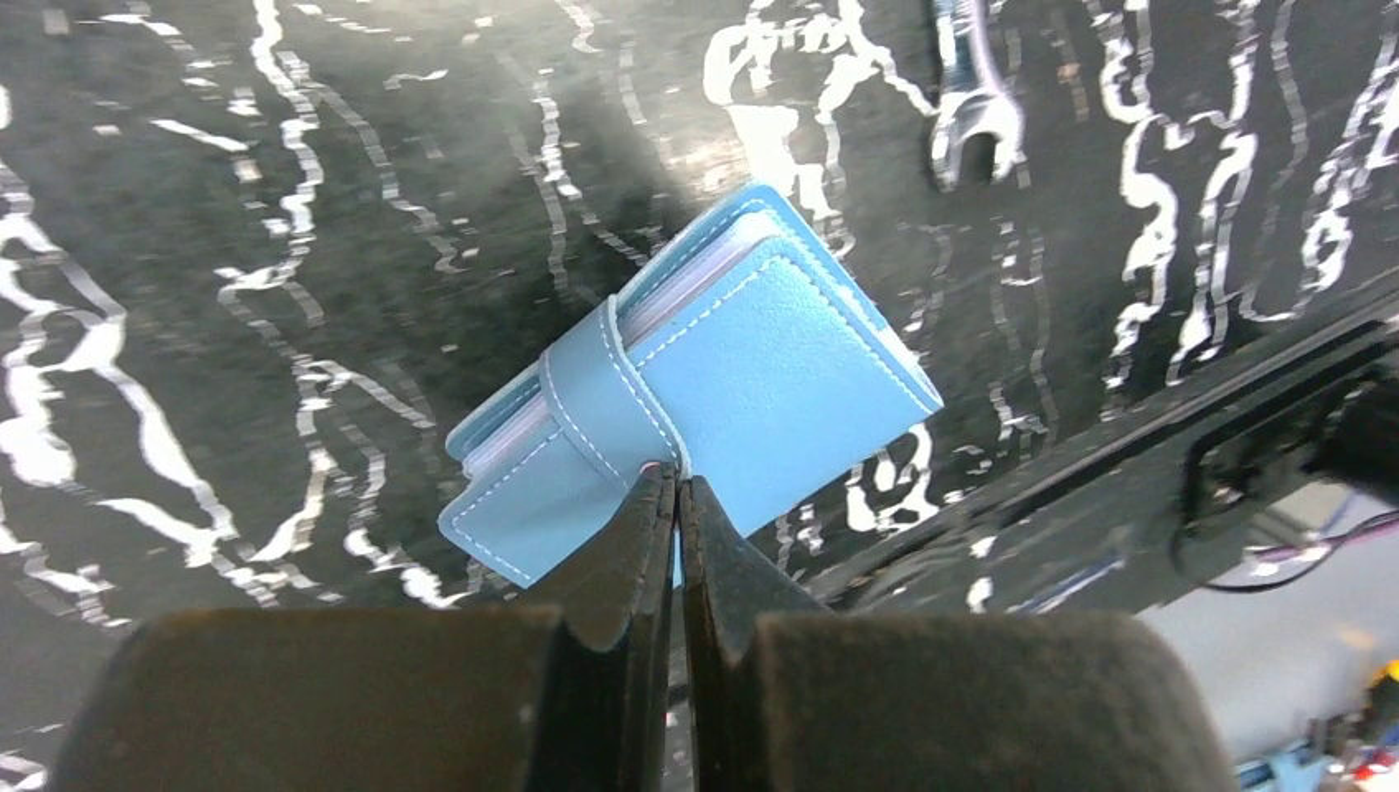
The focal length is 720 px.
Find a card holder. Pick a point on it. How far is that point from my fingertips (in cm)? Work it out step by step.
Where the fingertips would meet: at (675, 488), depth ≈ 14.9 cm
Card holder: at (776, 372), depth ≈ 14.6 cm
Forward = object depth − fingertip depth = 14.6 − 14.9 = -0.3 cm
Right of the fingertips ≈ 2.1 cm
Down from the fingertips ≈ -2.4 cm
Total distance = √(forward² + right² + down²) = √((-0.3)² + 2.1² + (-2.4)²) = 3.2 cm
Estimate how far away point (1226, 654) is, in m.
0.477
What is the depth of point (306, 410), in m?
0.206
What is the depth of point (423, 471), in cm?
22.7
